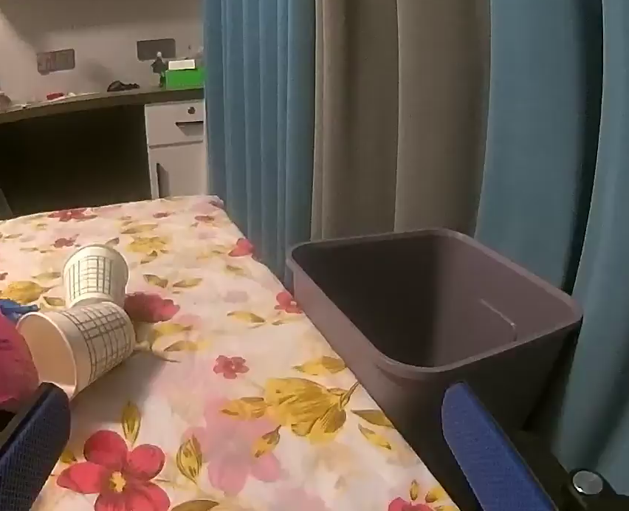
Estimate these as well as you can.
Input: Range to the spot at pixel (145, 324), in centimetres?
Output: 40.4
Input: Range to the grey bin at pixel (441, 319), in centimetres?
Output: 57.7
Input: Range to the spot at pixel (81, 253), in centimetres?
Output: 39.6
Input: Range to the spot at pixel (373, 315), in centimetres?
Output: 54.7
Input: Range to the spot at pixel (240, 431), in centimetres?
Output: 29.1
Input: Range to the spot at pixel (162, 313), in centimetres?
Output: 42.5
